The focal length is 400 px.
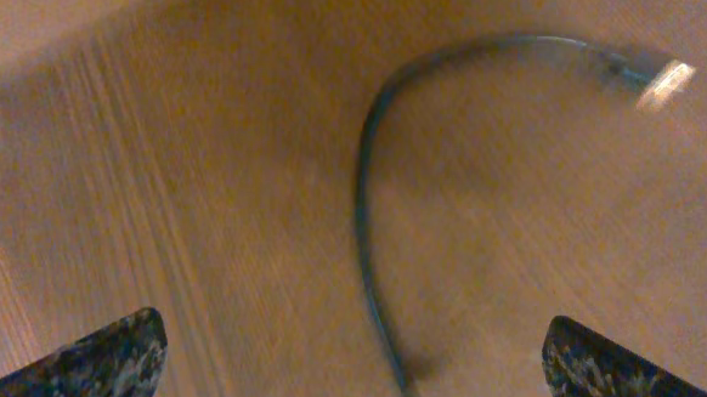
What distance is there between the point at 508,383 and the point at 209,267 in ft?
0.459

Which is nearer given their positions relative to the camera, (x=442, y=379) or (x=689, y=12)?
(x=442, y=379)

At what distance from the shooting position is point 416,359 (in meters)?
0.169

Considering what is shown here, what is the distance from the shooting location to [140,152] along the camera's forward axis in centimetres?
19.4

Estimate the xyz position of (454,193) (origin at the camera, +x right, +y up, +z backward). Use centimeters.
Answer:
(5.0, 0.2, -19.2)

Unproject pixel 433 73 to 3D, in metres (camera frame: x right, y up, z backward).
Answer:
(0.043, 0.068, -0.211)

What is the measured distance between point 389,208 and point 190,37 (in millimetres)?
142

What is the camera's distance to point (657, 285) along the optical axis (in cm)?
18.0

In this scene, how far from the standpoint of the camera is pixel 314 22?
21.9 cm

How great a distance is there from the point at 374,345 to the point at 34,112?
0.201m

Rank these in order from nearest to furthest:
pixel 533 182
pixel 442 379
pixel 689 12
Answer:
pixel 442 379
pixel 533 182
pixel 689 12

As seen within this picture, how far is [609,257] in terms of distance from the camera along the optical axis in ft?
0.603

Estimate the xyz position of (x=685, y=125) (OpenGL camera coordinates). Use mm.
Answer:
(180, 39, -206)

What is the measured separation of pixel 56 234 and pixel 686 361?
28.9 centimetres

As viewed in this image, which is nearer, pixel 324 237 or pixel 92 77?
pixel 324 237

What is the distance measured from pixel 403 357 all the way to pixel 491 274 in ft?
0.179

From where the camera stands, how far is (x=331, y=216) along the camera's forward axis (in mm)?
187

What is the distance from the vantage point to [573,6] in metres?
0.228

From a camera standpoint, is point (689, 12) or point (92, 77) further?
point (689, 12)

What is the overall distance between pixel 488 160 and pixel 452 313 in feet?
0.255

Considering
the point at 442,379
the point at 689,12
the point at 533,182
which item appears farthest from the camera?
the point at 689,12

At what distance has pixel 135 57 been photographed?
209mm

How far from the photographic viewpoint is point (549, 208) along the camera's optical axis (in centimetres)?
19.0
